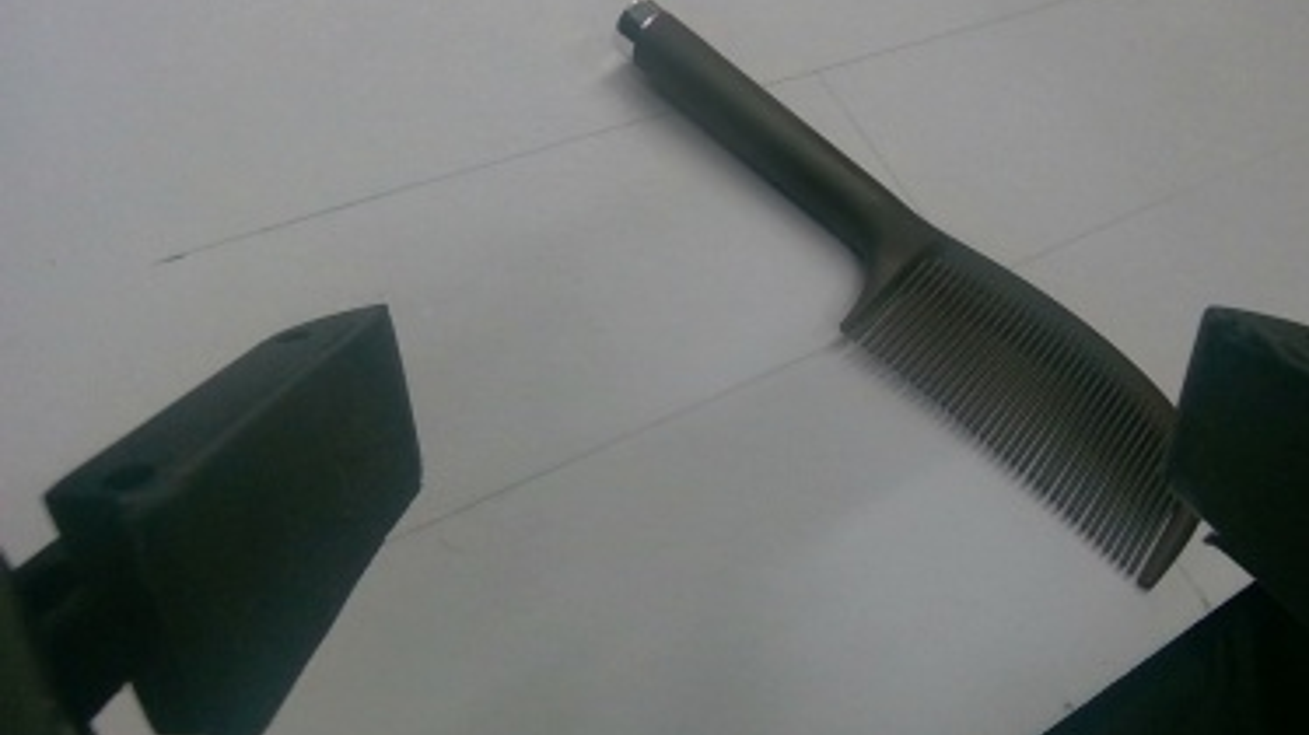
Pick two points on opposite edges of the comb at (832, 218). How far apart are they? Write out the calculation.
True size ≈ 21.2 cm
Endpoints: (633, 49), (1194, 524)
Size in pixels = √((1194 - 633)² + (524 - 49)²) = 735 px
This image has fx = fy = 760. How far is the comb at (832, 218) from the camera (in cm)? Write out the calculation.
Distance from the camera = focal length × true size / size in pixels = 760 × 21.2 / 735 = 21.9 cm
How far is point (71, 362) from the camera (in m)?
0.177
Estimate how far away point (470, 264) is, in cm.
20.4
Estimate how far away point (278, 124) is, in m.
0.213
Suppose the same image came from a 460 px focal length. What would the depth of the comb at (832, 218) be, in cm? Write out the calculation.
Distance from the camera = focal length × true size / size in pixels = 460 × 21.2 / 735 = 13.3 cm
